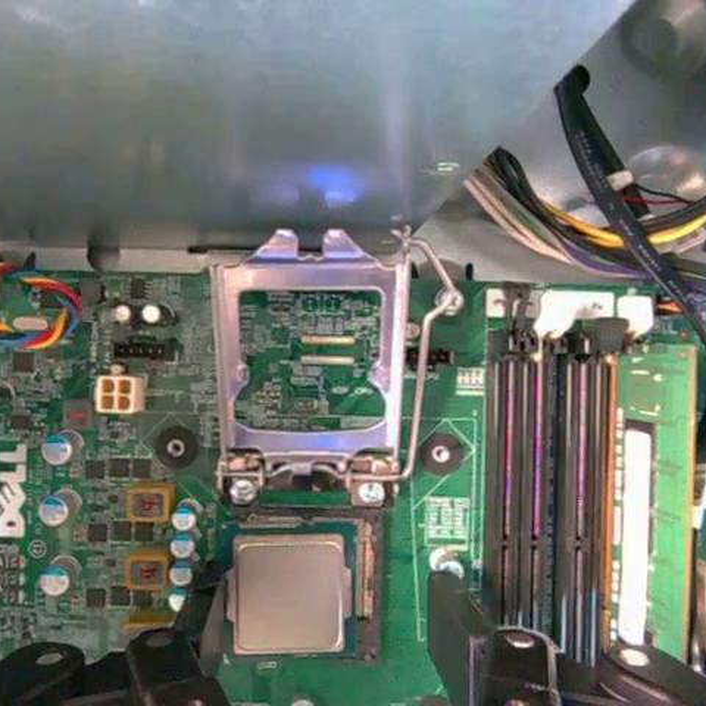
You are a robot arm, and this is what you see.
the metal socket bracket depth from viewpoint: 14 centimetres
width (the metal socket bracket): 5 centimetres
